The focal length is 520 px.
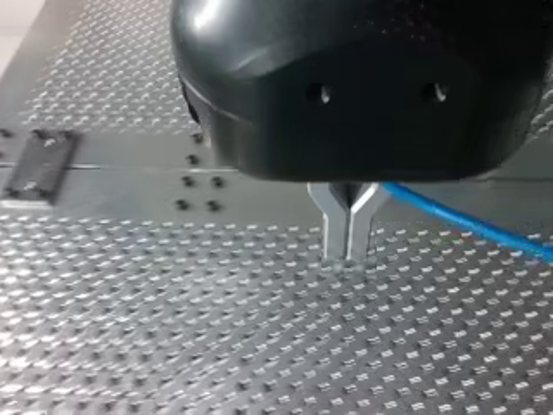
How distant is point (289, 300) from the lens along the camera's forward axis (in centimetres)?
44.6

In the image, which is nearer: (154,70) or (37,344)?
(37,344)

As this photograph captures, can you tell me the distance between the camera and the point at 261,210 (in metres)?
0.508

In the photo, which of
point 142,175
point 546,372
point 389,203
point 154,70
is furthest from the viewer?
point 154,70

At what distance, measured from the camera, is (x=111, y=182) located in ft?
1.782

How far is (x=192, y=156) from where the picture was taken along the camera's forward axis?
555 millimetres

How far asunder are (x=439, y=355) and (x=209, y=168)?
0.946 feet

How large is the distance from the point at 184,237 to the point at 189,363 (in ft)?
0.406

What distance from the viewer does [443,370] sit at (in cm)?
39.9

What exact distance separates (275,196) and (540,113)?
0.307m

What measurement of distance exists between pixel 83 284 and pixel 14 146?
20.6 cm

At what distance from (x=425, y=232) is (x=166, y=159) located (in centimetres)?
27.4

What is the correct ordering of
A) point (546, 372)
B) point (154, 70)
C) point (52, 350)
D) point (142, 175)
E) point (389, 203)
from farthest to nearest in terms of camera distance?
point (154, 70) > point (142, 175) > point (389, 203) > point (52, 350) > point (546, 372)

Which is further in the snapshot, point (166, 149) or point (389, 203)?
point (166, 149)

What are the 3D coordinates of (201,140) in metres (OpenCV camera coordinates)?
(-0.080, -0.071, 0.572)

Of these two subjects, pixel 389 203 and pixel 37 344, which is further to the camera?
pixel 389 203

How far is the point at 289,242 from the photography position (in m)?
0.482

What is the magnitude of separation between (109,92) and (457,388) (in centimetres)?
49.0

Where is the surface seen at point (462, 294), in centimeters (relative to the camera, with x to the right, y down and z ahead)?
(15.8, 7.4, 43.7)

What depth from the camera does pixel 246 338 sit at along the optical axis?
1.405ft

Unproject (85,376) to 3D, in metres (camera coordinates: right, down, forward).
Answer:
(-0.150, 0.133, 0.420)

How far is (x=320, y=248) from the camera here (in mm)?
477

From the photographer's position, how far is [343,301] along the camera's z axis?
0.447 meters
